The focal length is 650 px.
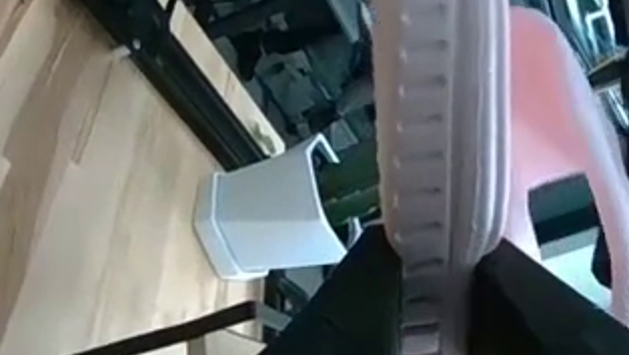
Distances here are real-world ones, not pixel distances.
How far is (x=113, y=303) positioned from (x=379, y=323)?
51.0 centimetres

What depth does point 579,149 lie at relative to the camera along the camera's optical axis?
161 mm

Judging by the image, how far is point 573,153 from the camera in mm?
162

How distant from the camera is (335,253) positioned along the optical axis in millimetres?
688

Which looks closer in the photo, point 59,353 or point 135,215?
point 59,353

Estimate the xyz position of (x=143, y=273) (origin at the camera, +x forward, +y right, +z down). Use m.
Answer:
(0.595, -0.149, 0.084)

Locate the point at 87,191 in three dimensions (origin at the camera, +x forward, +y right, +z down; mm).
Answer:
(562, -188, 11)

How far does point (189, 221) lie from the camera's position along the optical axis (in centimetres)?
69.6

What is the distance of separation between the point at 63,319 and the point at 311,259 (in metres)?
0.27

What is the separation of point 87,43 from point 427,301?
23.54 inches

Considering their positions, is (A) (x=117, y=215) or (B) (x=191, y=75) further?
(B) (x=191, y=75)

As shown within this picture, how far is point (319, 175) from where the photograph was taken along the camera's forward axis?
70.8 centimetres

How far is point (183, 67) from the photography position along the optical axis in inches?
29.96

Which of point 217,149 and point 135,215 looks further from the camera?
point 217,149

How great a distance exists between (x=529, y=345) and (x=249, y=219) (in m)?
0.62

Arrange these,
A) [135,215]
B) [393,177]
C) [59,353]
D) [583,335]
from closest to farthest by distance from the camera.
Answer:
[583,335] → [393,177] → [59,353] → [135,215]

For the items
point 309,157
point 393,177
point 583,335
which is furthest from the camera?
point 309,157

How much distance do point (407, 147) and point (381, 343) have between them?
3.4 cm

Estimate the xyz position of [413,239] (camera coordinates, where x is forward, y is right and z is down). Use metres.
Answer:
(0.096, 0.015, 0.009)

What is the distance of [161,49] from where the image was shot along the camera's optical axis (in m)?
0.72

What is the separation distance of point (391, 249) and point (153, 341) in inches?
12.29

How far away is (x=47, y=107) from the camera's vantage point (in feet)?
1.80

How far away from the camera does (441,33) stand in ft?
0.30
